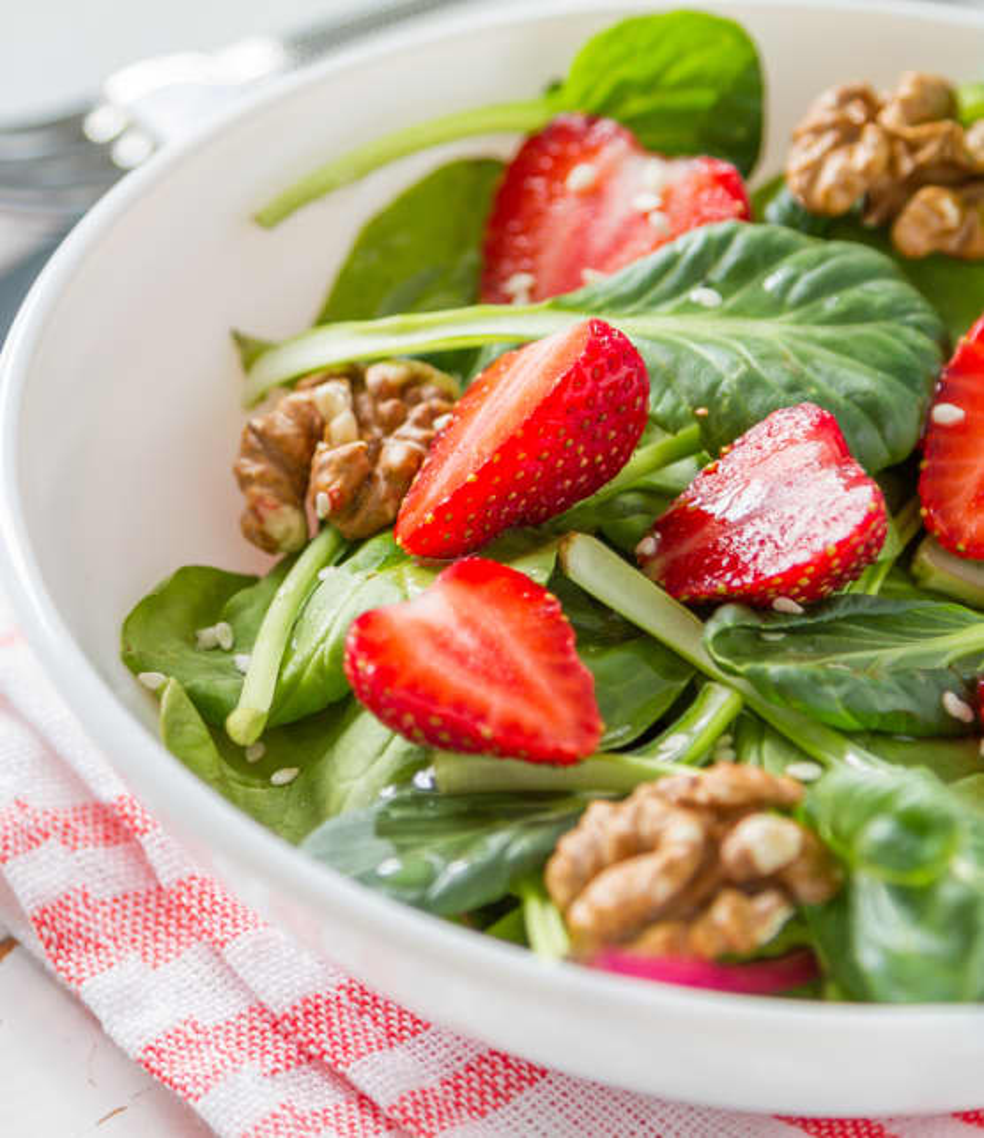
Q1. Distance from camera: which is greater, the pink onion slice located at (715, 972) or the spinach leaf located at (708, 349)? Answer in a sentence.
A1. Depth comparison of the pink onion slice located at (715, 972) and the spinach leaf located at (708, 349): the farther is the spinach leaf.

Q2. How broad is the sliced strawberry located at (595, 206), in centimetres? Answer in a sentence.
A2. The estimated width of the sliced strawberry located at (595, 206) is 2.3 centimetres.

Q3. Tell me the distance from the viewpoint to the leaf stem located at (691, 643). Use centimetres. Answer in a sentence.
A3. The camera is separated from the leaf stem located at (691, 643) by 26.1 centimetres.

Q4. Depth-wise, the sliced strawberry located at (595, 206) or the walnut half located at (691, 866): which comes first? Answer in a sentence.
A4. Looking at the sliced strawberry located at (595, 206) and the walnut half located at (691, 866), what sits nearer the lens is the walnut half.

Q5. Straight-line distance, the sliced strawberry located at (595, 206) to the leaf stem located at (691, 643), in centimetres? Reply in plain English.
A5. Straight-line distance, the sliced strawberry located at (595, 206) to the leaf stem located at (691, 643): 8.6 centimetres.

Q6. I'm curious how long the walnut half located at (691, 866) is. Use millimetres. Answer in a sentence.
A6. Physically, the walnut half located at (691, 866) is about 27 millimetres in length.

